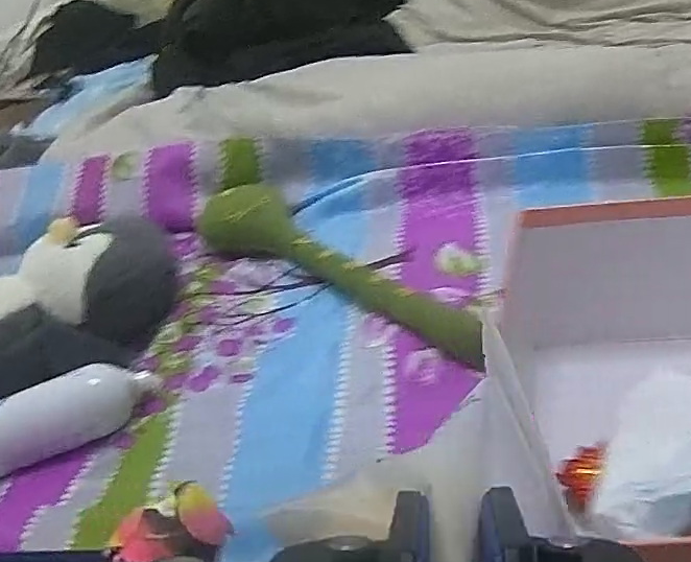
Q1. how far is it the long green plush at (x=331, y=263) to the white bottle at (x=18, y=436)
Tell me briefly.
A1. Straight-line distance, the long green plush at (x=331, y=263) to the white bottle at (x=18, y=436): 0.321m.

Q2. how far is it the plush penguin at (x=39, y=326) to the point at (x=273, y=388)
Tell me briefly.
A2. Straight-line distance, the plush penguin at (x=39, y=326) to the point at (x=273, y=388): 0.232m.

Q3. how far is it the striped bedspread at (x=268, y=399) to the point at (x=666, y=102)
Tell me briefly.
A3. Straight-line distance, the striped bedspread at (x=268, y=399) to the point at (x=666, y=102): 0.548m.

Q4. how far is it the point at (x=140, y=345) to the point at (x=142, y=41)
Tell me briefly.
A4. Straight-line distance, the point at (x=140, y=345) to the point at (x=142, y=41): 1.499m.

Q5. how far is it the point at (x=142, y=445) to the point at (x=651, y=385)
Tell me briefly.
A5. Straight-line distance, the point at (x=142, y=445) to the point at (x=651, y=385): 0.390m.

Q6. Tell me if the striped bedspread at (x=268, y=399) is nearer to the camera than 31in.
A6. Yes.

